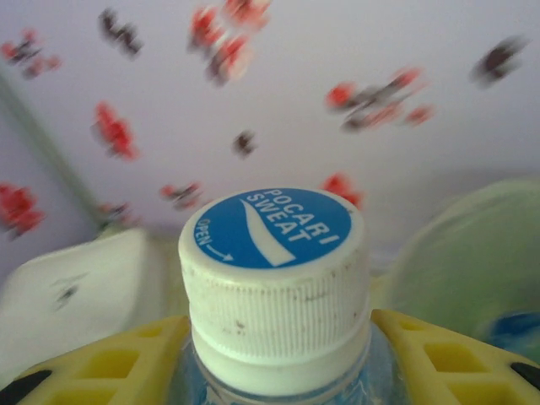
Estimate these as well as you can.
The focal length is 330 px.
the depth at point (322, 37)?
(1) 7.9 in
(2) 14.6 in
(2)
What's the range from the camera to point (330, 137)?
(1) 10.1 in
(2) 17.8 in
(2)
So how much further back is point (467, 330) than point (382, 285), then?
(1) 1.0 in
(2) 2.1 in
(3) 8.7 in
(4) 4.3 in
(4)
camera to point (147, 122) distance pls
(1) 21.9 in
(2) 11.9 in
(1)
